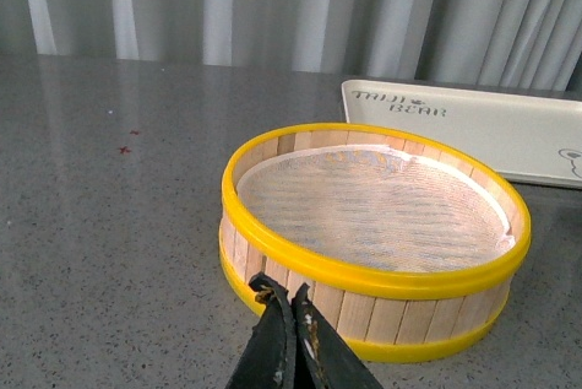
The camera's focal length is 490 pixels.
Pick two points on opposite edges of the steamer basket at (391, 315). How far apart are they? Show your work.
Physical span ≈ 20.5 cm
Opposite edges: (223, 174), (507, 296)
Span in pixels = √((507 − 223)² + (296 − 174)²) = 309 px
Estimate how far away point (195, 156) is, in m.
0.52
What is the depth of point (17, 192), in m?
0.44
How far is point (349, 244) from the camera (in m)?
0.35
